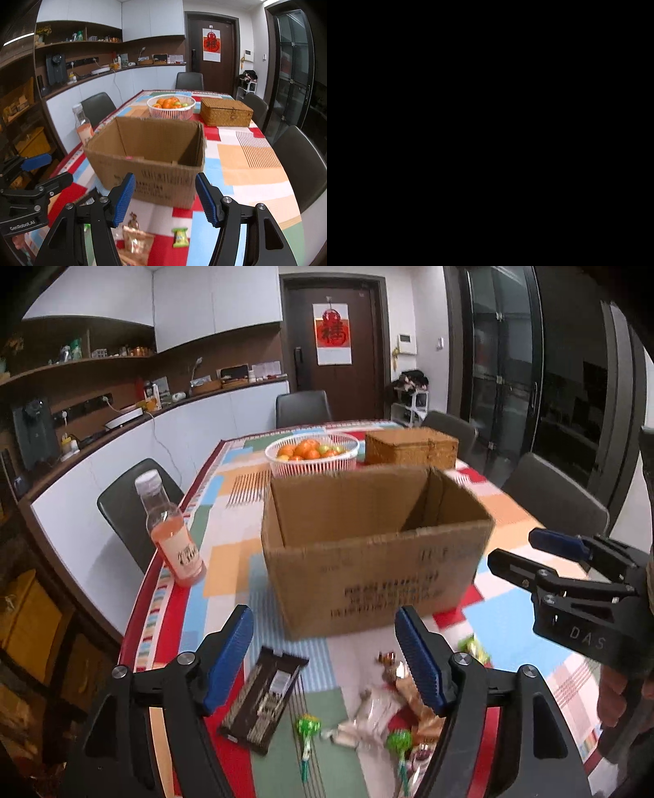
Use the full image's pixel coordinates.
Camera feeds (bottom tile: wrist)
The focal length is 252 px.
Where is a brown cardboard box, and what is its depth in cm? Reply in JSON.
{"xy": [368, 549], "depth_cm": 20.8}
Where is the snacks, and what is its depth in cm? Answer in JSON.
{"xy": [371, 714], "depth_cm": 19.9}
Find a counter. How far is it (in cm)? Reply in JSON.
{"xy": [228, 386], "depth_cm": 161.8}
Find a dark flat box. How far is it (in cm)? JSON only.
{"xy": [264, 700], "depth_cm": 22.5}
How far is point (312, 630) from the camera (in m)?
0.28
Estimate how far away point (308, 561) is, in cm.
20.8
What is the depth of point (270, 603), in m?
0.35
